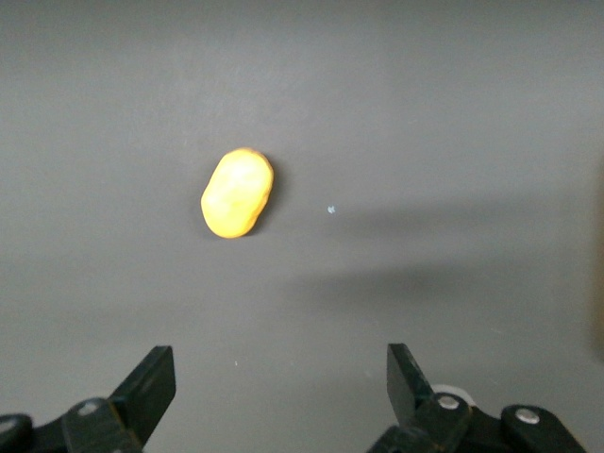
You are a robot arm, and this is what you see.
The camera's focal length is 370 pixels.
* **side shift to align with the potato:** left 2.2 inches
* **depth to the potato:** 13.9 inches
